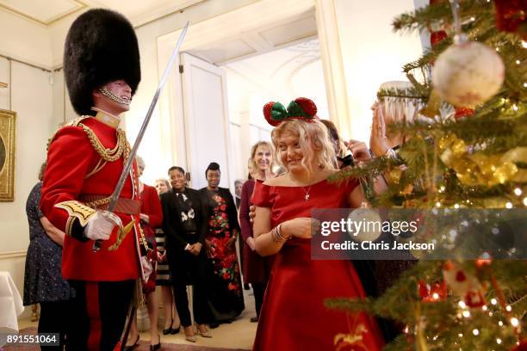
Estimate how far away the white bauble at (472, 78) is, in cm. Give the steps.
Edges: (431, 74), (504, 74)
Real span ≈ 10.7 cm
Apparent span = 504 − 431 = 73 px
Focal length ≈ 400 px
Distance from the camera = focal length × real span / apparent span = 400 × 10.7 / 73 = 58.6 cm
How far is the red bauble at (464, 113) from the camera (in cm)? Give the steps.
Edges: (454, 113), (474, 112)
Real span ≈ 5.0 cm
Apparent span = √((474 − 454)² + (113 − 112)²) = 20 px
Distance from the camera = focal length × real span / apparent span = 400 × 5.0 / 20 = 100.0 cm
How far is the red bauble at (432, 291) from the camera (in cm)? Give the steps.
Edges: (418, 291), (447, 291)
Real span ≈ 6.7 cm
Apparent span = 447 − 418 = 29 px
Distance from the camera = focal length × real span / apparent span = 400 × 6.7 / 29 = 92.4 cm
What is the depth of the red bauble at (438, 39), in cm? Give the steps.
Edges: (429, 37), (447, 37)
Real span ≈ 4.4 cm
Apparent span = 447 − 429 = 18 px
Distance from the camera = focal length × real span / apparent span = 400 × 4.4 / 18 = 97.8 cm
